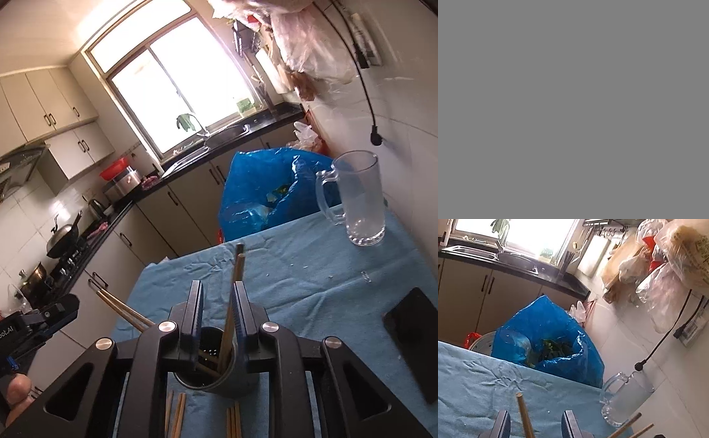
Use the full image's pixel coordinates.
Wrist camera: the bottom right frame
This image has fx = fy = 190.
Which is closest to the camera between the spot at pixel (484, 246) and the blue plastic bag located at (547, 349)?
The blue plastic bag located at (547, 349)
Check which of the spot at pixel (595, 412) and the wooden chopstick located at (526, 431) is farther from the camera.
The spot at pixel (595, 412)
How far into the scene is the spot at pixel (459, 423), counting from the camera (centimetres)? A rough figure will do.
27 centimetres
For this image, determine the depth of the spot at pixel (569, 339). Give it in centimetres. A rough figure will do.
80 centimetres
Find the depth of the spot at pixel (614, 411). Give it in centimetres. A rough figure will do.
48 centimetres
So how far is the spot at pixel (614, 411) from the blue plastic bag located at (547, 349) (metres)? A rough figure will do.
0.42 metres
